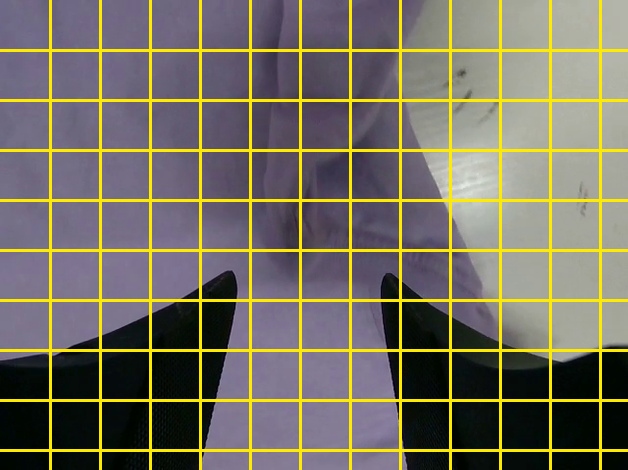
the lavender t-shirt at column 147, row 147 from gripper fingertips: 3.2 inches
